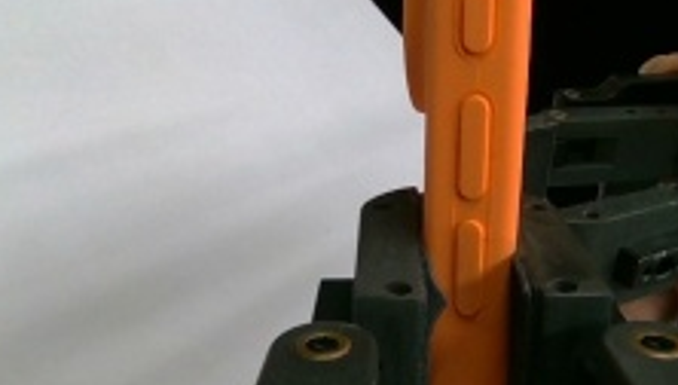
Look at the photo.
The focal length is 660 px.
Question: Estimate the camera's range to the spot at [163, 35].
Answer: 371 millimetres

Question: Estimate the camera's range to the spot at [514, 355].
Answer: 87 millimetres

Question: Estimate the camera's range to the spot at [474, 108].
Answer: 85 millimetres

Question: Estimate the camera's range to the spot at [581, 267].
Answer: 84 millimetres

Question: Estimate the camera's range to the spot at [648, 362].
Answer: 67 millimetres

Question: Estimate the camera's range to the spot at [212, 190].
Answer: 318 millimetres

